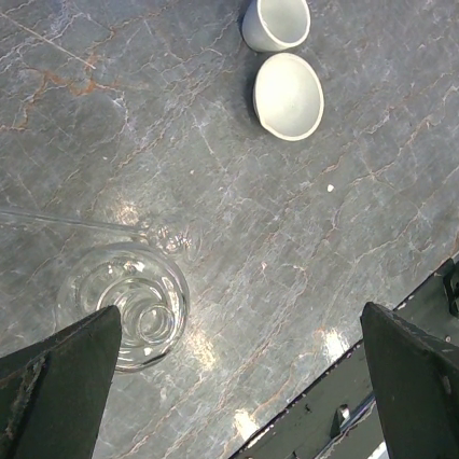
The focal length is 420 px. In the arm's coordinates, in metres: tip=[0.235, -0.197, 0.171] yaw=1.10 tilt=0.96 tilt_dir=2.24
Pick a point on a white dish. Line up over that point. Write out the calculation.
White dish: at (288, 92)
Going straight down, the gripper lands at: (121, 279)
Gap right in the image ~ 0.128 m
Gap up in the image ~ 0.143 m
Image right, in the arm's axes = (cos(yaw), sin(yaw)) = (cos(1.10), sin(1.10)) = (0.454, 0.891)
Image up, in the arm's axes = (-sin(yaw), cos(yaw)) = (-0.891, 0.454)
Move = gap right * image right + gap up * image up = 0.128 * (0.454, 0.891) + 0.143 * (-0.891, 0.454) = (-0.069, 0.179) m
Target = tip + move = (0.235, -0.197) + (-0.069, 0.179) = (0.166, -0.018) m
Distance to move = sqrt((-0.069)**2 + 0.179**2) = 0.192 m
Lined up before moving (within 0.02 m)? 0.192 >= 0.02, so no
